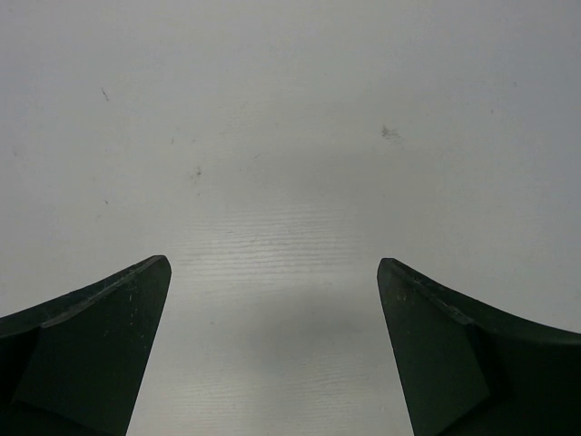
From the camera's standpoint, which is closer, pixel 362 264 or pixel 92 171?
pixel 362 264

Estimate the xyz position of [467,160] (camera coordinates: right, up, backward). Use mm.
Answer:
(177, 62, -344)

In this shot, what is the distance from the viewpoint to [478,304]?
0.091 m

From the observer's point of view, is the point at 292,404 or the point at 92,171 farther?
the point at 92,171

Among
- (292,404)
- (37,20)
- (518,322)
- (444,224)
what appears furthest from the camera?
(37,20)

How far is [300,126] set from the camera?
35.5 cm

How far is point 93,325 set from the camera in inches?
3.65

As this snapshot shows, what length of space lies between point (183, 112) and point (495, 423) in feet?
1.184

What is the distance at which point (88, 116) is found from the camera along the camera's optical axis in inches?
14.34

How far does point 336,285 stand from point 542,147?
0.244 metres

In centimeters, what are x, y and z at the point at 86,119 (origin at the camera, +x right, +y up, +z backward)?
(-20.7, 10.8, -36.4)

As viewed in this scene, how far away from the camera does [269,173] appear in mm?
348

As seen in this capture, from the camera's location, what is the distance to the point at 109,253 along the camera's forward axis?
341mm

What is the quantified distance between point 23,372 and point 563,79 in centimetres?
47.1

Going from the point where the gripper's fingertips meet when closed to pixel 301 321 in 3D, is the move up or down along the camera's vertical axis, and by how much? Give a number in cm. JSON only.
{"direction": "down", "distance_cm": 7.2}

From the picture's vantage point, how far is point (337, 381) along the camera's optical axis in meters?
0.316

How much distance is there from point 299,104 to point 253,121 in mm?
49

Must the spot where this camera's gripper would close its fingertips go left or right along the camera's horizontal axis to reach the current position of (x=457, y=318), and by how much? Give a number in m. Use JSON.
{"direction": "right", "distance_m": 0.046}

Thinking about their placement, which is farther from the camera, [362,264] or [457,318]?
[362,264]

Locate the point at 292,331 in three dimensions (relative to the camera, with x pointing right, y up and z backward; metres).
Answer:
(0.005, -0.099, -0.324)

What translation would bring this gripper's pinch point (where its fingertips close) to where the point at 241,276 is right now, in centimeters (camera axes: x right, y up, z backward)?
(-3.7, -3.3, -18.4)

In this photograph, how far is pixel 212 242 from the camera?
34.0cm

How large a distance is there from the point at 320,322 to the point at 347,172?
0.476ft

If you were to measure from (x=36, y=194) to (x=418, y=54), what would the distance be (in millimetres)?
415

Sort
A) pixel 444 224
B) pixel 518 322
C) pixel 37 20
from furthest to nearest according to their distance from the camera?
pixel 37 20, pixel 444 224, pixel 518 322

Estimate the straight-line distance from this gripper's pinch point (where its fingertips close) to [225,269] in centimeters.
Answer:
19.5

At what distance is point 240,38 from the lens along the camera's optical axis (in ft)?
1.223
